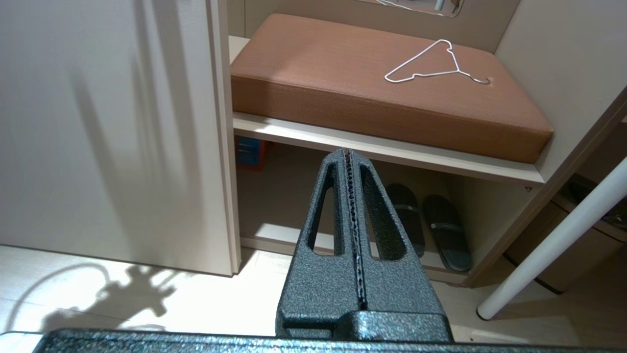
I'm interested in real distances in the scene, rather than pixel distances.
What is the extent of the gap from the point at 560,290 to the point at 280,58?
108.4 centimetres

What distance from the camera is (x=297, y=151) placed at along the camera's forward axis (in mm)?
1167

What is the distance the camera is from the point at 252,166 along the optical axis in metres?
1.092

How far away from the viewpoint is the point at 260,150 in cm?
104.9

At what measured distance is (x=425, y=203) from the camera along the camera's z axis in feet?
3.405

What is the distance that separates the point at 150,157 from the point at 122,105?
0.361 ft

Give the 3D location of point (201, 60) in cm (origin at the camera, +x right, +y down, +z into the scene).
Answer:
(-16.7, -17.5, 46.6)

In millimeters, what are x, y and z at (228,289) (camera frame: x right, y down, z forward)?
(-229, 297, 837)

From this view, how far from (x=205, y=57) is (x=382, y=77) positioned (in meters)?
0.388

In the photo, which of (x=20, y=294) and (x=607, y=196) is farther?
(x=20, y=294)

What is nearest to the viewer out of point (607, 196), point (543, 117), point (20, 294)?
point (607, 196)

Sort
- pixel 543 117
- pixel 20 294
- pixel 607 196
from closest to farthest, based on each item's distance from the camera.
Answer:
pixel 607 196 → pixel 543 117 → pixel 20 294

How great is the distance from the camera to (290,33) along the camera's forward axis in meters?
0.824

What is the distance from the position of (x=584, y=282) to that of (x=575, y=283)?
0.037m

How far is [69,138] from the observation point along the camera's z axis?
1.920 ft

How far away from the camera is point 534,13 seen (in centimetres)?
78.3

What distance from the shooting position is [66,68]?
19.37 inches

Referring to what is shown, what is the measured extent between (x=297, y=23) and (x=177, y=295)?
0.804 m

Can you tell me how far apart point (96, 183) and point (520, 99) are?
3.086ft

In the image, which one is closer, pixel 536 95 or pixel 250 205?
pixel 536 95

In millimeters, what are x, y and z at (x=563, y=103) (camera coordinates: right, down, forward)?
(499, -151, 623)

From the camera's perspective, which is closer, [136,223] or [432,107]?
[432,107]

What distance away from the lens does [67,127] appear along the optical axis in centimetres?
57.0
